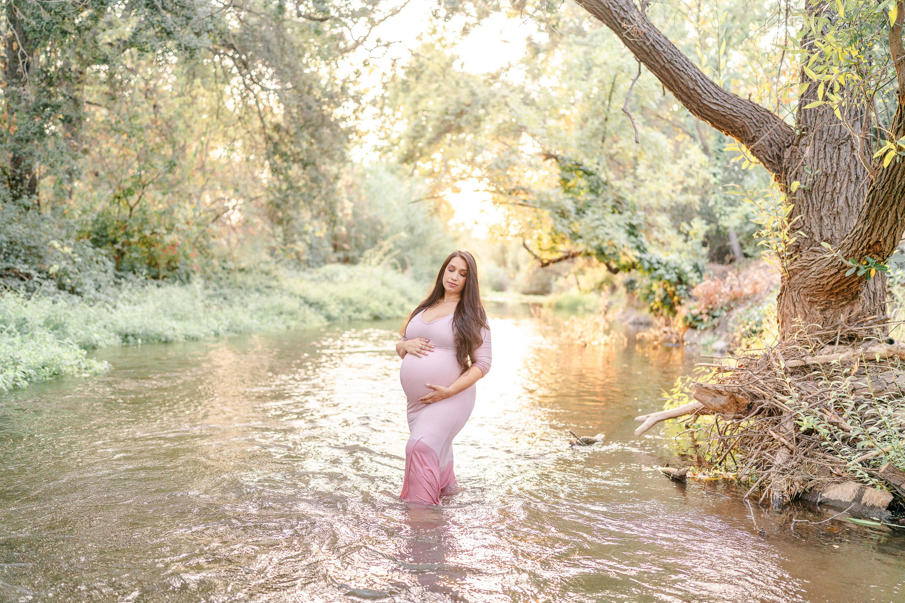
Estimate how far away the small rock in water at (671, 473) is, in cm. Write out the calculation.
Opposite edges: (657, 469), (689, 469)
Physical span ≈ 29.5 cm
Apparent span = 689 − 657 = 32 px
Focal length ≈ 670 px
Depth = focal length × physical span / apparent span = 670 × 29.5 / 32 = 617.7 cm
